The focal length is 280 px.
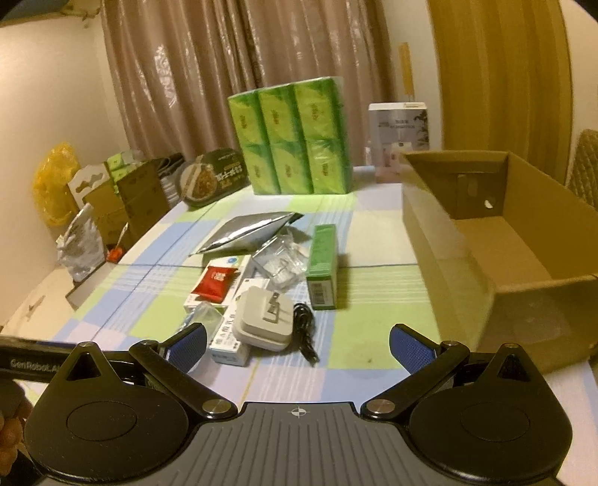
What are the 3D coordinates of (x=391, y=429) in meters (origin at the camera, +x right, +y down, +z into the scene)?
(0.020, 0.036, 0.049)

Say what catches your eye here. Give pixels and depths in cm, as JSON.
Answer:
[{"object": "green rectangular carton", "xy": [322, 261], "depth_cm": 32.8}, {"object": "open brown cardboard box", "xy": [448, 239], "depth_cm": 22.2}]

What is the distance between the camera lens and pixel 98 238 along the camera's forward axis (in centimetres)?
104.6

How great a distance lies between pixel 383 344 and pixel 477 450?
0.255 meters

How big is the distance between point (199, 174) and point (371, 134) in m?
0.436

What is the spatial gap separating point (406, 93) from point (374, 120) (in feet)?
1.978

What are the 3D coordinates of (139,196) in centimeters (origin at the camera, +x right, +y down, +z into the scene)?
(-78.3, -30.7, 120.7)

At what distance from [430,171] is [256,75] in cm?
133.4

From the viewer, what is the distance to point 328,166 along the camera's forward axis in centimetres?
58.4

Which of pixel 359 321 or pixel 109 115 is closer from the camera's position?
pixel 359 321

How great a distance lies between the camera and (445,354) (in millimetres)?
78

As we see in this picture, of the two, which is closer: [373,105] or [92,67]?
[373,105]

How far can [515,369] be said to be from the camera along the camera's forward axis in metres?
0.063

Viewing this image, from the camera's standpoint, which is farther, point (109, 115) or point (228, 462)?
point (109, 115)

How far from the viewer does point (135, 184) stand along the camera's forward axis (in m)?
1.178

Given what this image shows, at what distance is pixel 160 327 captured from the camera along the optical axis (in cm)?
35.6

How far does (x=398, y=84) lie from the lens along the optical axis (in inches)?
41.96

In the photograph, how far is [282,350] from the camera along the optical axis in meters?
0.297
